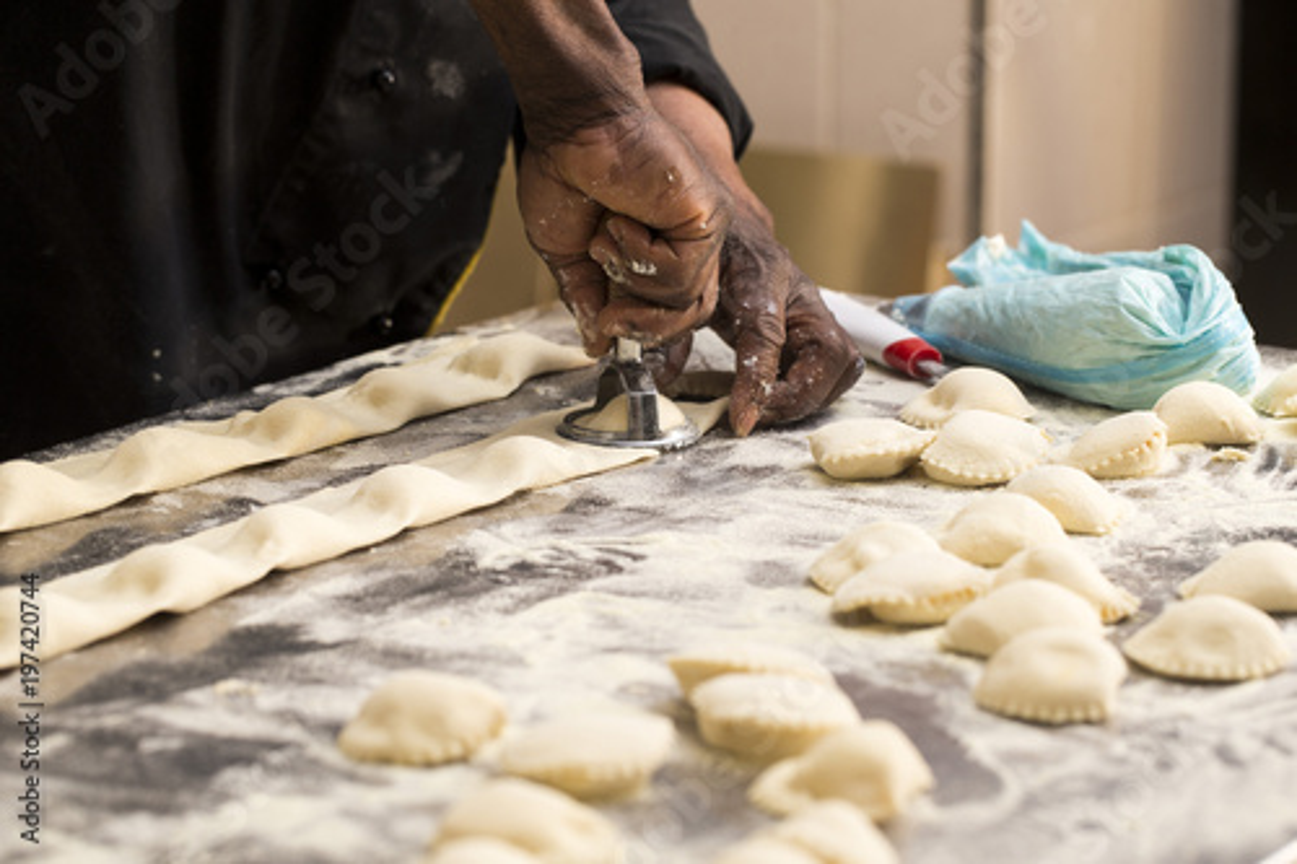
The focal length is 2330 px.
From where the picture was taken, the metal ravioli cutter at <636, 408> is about 1.20 meters away.
